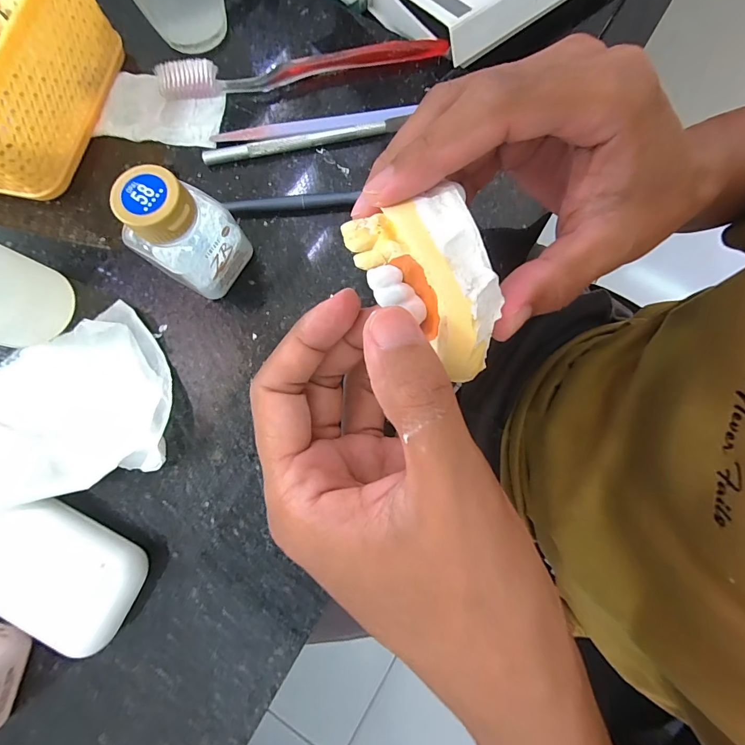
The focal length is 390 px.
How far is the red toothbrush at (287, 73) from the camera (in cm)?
25.3
